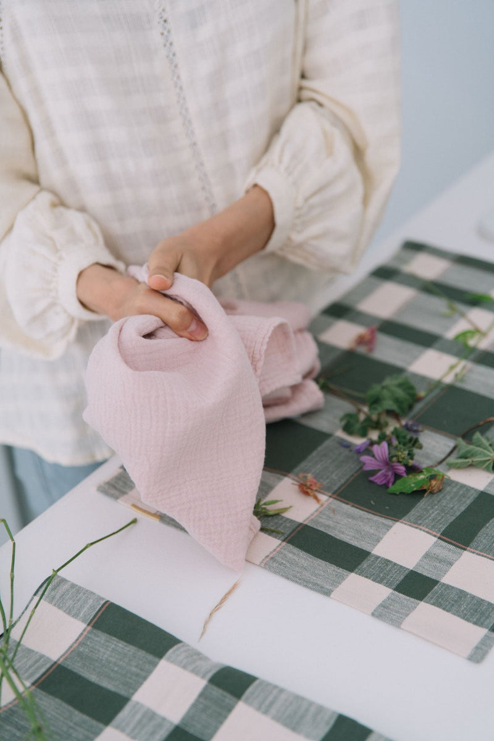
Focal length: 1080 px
**How far into the scene is the thin green stem near (x=58, y=570), counting from the camera?
[a] 100 cm [b] 238 cm [c] 65 cm [d] 155 cm**
a

